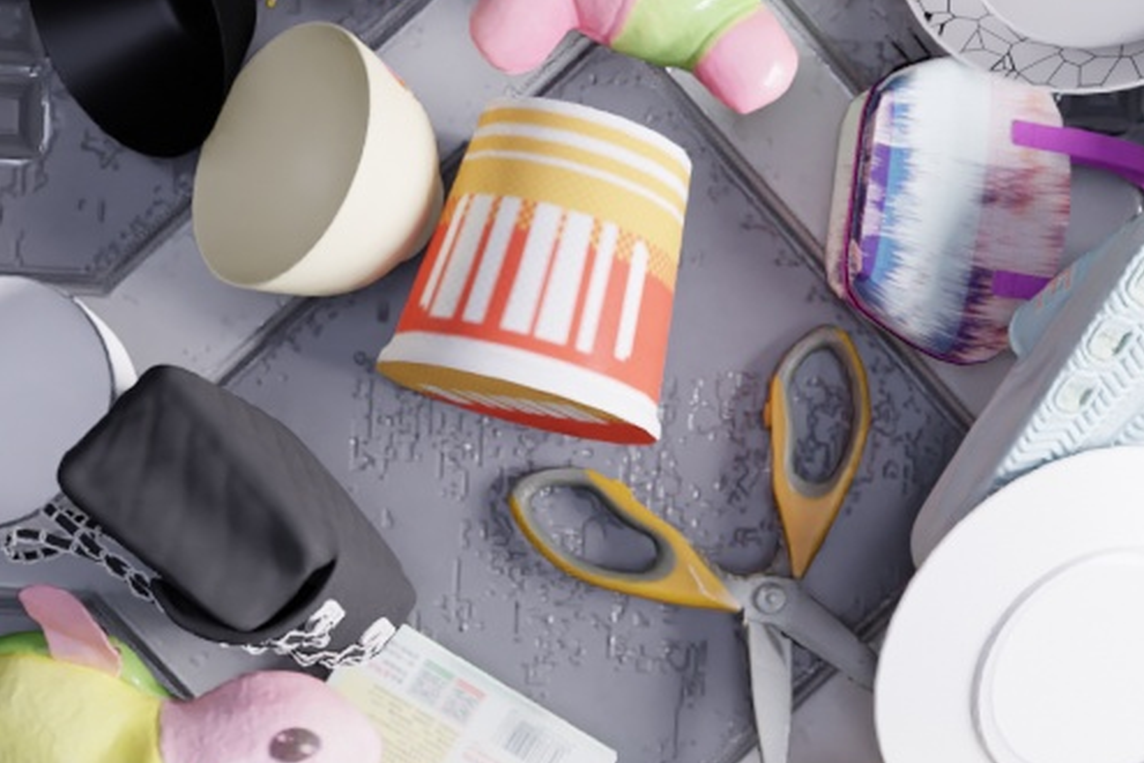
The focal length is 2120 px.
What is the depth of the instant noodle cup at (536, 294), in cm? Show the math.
Opposite edges: (591, 107), (512, 421)
Physical size ≈ 14.0 cm
Size in pixels = √((591 − 512)² + (421 − 107)²) = 324 px
Depth = focal length × physical size ÷ size in pixels = 2120 × 14.0 ÷ 324 = 91.6 cm
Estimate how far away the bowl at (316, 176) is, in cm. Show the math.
Opposite edges: (316, 22), (316, 296)
Physical size ≈ 11.9 cm
Size in pixels = 296 − 22 = 274 px
Depth = focal length × physical size ÷ size in pixels = 2120 × 11.9 ÷ 274 = 92.1 cm
